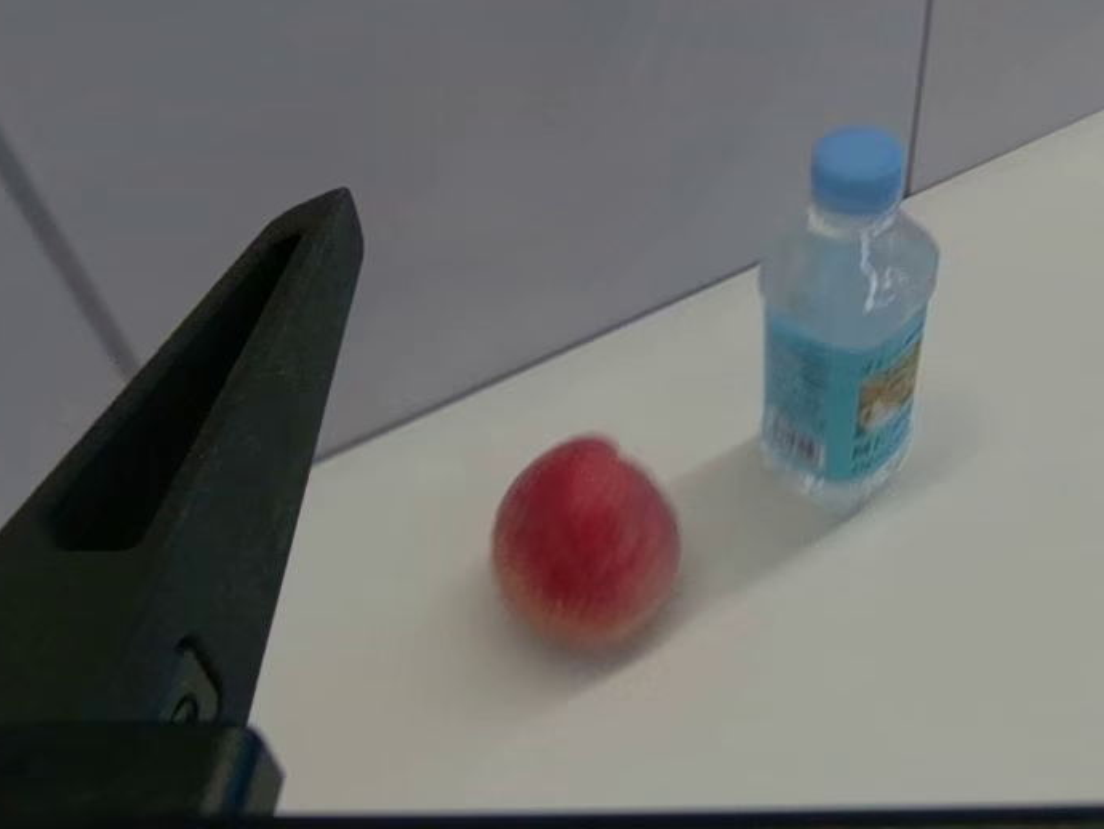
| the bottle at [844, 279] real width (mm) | 60 |
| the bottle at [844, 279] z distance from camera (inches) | 14.8 |
